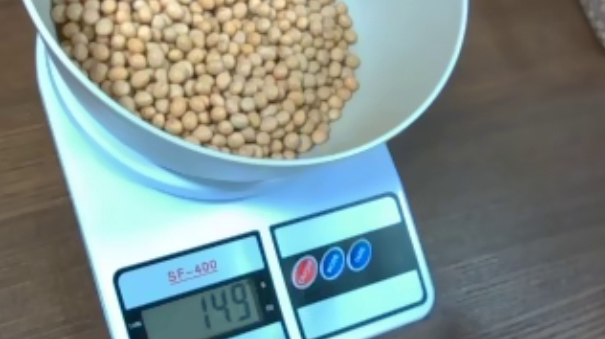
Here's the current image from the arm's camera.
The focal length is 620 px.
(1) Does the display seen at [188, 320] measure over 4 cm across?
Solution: No.
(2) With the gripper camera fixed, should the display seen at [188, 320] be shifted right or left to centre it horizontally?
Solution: Right.
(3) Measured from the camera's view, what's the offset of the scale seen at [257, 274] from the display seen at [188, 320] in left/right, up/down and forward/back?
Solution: Right 3.0 cm, up 1.9 cm, forward 1.0 cm.
